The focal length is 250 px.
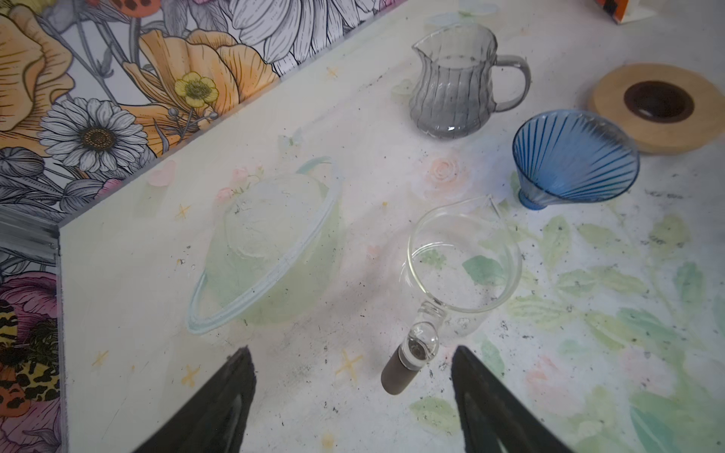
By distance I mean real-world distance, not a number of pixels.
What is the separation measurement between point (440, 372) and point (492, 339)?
59mm

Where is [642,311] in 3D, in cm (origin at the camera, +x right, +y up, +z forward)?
(26.9, -8.1, 23.7)

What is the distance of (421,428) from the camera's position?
23.3cm

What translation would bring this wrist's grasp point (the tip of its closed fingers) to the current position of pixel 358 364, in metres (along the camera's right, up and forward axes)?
(0.005, -0.091, 0.169)

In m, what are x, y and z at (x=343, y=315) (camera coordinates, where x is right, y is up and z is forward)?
(-0.011, -0.102, 0.285)

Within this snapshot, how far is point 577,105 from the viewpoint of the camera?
33.5 centimetres

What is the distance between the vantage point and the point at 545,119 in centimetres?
25.2

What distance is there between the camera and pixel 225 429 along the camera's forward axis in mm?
77

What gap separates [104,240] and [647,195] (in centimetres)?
71.9

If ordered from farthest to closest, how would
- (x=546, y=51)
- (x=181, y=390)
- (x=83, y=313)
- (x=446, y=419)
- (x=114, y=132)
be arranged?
1. (x=114, y=132)
2. (x=546, y=51)
3. (x=83, y=313)
4. (x=181, y=390)
5. (x=446, y=419)

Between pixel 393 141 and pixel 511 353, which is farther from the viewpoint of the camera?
pixel 393 141

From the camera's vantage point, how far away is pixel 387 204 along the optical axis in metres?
0.33

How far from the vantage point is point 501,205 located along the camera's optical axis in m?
0.30

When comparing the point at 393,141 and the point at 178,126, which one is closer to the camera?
the point at 393,141

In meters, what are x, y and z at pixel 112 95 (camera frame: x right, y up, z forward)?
(-0.365, 0.173, 0.386)

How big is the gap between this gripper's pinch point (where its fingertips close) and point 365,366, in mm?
191

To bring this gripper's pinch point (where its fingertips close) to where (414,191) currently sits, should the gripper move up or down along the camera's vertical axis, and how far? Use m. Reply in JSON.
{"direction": "up", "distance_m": 0.082}

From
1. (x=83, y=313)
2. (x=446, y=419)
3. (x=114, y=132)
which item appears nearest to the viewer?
(x=446, y=419)

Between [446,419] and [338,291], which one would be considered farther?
[338,291]

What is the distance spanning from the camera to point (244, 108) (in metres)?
0.46

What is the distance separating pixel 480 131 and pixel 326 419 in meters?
0.37

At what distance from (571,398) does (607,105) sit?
0.30 metres

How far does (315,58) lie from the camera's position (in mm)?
488

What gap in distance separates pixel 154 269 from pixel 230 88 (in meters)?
0.32

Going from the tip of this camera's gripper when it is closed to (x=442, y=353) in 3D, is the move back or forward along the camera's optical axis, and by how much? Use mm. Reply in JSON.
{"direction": "forward", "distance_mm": 159}

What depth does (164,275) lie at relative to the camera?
0.35 metres

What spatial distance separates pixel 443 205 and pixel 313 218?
0.17 metres
